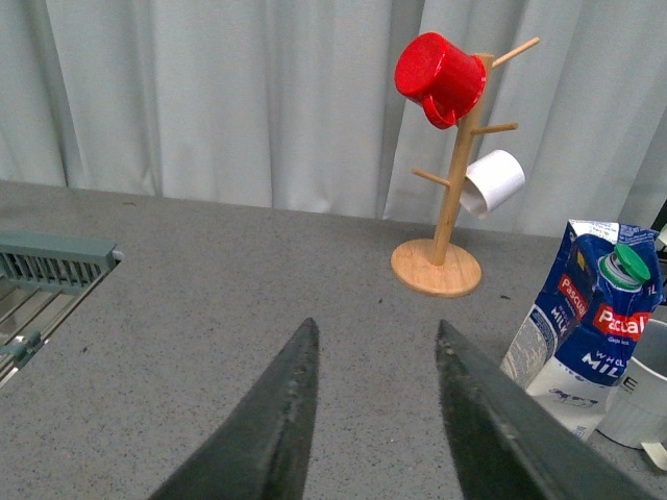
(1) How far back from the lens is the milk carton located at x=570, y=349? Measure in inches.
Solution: 12.5
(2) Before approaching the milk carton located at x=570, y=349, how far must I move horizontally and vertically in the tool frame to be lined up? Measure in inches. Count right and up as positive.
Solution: 6.8, -6.1
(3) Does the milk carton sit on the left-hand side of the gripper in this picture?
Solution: no
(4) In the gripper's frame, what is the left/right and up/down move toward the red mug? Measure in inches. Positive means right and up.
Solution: 3.5, 0.7
